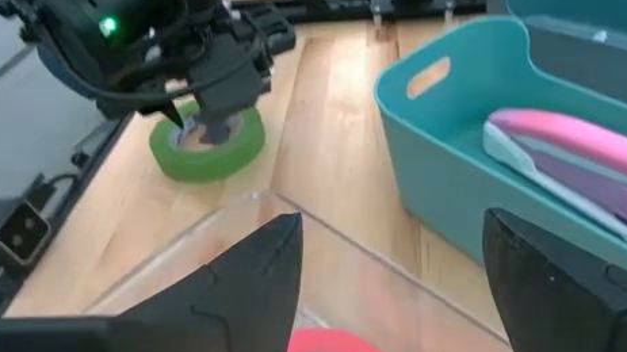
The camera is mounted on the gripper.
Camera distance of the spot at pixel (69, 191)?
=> 18.6 in.
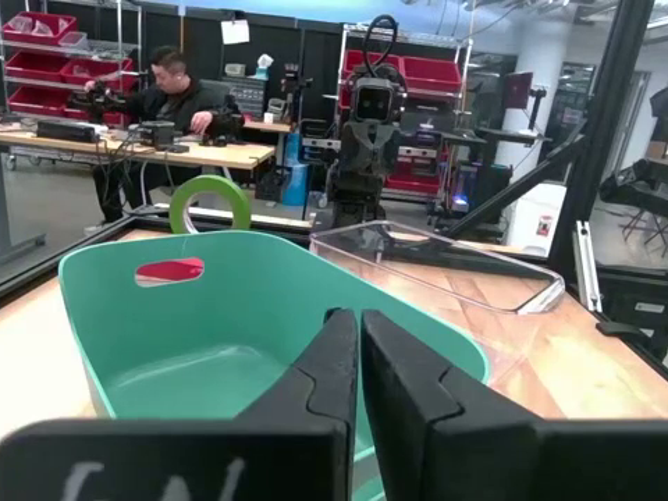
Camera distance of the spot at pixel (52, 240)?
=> 115.3 in.
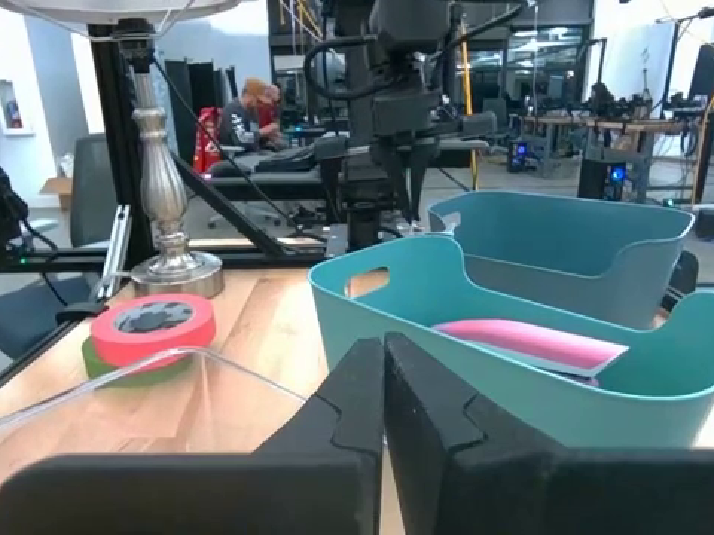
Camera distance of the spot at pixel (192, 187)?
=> 28.4 in.
